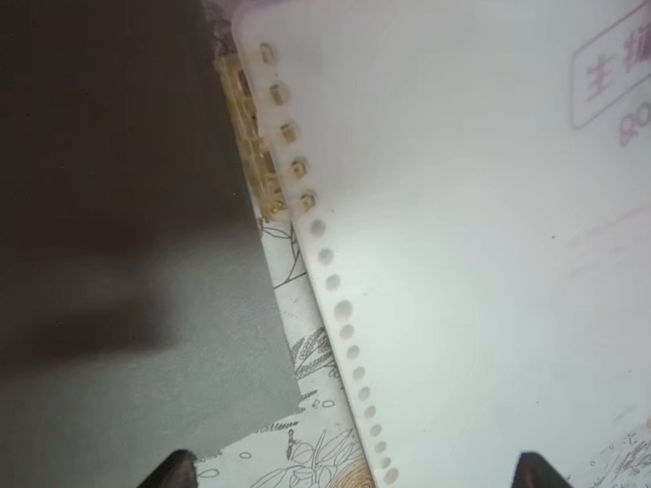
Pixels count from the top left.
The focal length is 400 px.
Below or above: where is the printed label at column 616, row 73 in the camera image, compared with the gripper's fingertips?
above
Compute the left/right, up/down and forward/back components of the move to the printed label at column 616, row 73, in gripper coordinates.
108 mm to the right, 68 mm up, 122 mm forward
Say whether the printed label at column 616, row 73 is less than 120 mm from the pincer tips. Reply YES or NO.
NO
